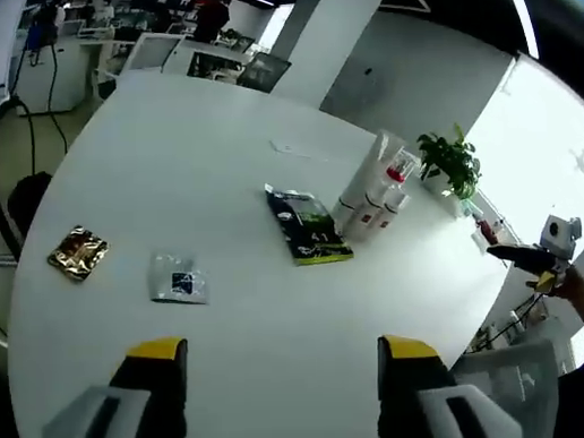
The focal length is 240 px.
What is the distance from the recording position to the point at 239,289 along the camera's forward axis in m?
0.253

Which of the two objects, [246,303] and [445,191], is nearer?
[246,303]

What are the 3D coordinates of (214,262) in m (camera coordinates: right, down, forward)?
(-0.091, 0.050, 0.265)

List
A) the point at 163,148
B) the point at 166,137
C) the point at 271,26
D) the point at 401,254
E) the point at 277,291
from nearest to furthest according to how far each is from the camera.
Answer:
1. the point at 277,291
2. the point at 163,148
3. the point at 166,137
4. the point at 401,254
5. the point at 271,26

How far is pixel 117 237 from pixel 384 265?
0.419m

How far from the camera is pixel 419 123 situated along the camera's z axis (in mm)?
2428

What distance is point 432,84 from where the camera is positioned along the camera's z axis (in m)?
2.199

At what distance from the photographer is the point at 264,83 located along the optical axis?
1905 mm

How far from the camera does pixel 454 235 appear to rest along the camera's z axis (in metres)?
0.762

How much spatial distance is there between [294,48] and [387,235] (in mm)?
2687

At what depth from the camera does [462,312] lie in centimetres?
41.5

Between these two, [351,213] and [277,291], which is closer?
[277,291]

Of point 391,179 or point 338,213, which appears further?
point 338,213

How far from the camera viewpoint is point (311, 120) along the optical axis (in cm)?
93.6

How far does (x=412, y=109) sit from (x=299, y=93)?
4.722 ft

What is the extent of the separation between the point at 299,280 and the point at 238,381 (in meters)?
0.153

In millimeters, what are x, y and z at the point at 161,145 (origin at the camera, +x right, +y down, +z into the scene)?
(-244, -142, 386)

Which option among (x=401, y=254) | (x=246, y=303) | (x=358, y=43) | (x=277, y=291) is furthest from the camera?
(x=358, y=43)

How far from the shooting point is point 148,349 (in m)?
0.079

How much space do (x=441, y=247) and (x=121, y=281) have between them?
2.468 ft

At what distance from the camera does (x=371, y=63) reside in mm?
2879

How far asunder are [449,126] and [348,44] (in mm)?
1579

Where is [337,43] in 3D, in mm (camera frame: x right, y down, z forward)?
(579, -2174, 2329)
